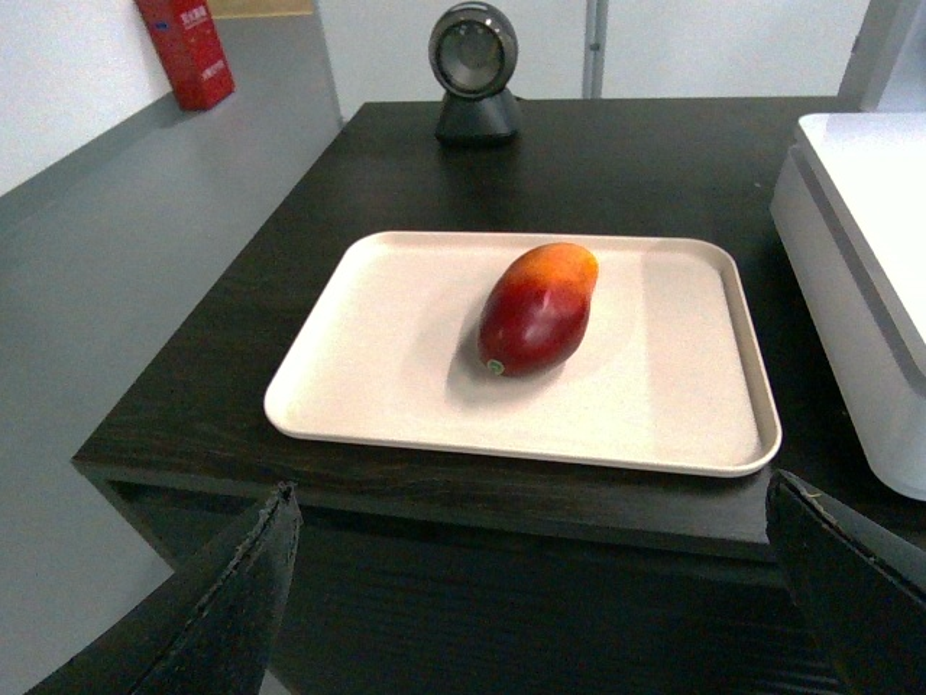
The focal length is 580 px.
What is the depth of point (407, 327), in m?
0.422
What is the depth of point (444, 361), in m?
0.393
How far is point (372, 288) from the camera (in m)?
0.462
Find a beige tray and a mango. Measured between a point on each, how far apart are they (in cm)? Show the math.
Beige tray: at (663, 390), depth ≈ 35.9 cm
Mango: at (538, 304), depth ≈ 34.6 cm
Offset in the image plane ≈ 9.4 cm
Depth offset = 35.9 - 34.6 = 1.3 cm
Distance = √(offset in the image plane² + depth offset²) = √(9.4² + 1.3²) = 9.5 cm
